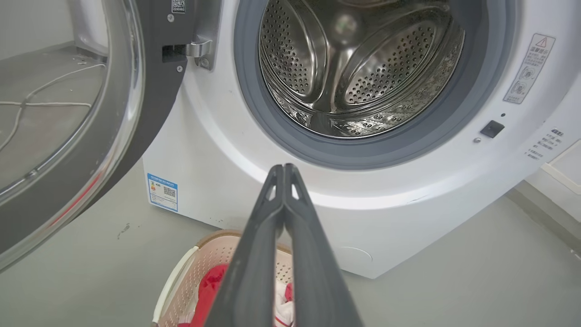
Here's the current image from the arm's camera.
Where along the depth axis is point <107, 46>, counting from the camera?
Approximately 16.2 cm.

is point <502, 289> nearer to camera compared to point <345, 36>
no

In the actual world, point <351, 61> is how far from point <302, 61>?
I get 14.4 cm.

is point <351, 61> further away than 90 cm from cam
no

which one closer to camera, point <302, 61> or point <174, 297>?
Point <174, 297>, by the look of it.

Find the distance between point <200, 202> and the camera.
Looks like 50.7 cm.

